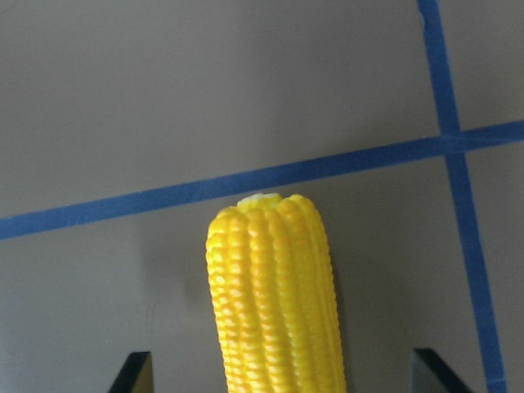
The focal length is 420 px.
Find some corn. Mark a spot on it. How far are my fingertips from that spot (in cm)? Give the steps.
Where the fingertips would meet: at (277, 359), depth ~ 16.0 cm
Corn: at (267, 252), depth ~ 15.8 cm
Forward = object depth - fingertip depth = 15.8 - 16.0 = -0.2 cm
Right of the fingertips ~ -0.4 cm
Down from the fingertips ~ -4.1 cm
Total distance = sqrt(forward**2 + right**2 + down**2) = sqrt((-0.2)**2 + (-0.4)**2 + (-4.1)**2) = 4.1 cm
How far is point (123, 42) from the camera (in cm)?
19.4
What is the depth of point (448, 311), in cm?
20.1
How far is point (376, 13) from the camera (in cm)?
19.6
